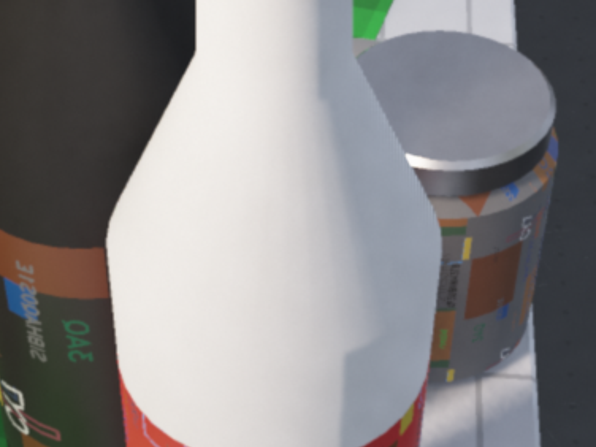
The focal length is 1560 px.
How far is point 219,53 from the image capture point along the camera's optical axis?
0.305 m

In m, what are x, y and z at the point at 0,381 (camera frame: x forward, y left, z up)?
(0.464, 0.089, -0.048)

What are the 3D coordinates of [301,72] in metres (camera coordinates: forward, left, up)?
(0.305, -0.001, 0.029)

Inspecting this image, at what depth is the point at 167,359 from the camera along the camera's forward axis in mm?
340

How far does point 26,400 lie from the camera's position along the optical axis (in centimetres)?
45.5

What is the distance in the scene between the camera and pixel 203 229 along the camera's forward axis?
322mm

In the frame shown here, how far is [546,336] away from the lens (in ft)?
5.389

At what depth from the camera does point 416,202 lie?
0.343 metres

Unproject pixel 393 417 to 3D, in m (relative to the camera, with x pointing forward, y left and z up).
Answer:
(0.362, -0.022, -0.045)

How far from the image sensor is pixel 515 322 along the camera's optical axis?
55.9 centimetres

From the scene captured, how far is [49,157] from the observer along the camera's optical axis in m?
0.379

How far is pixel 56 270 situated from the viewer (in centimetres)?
40.7
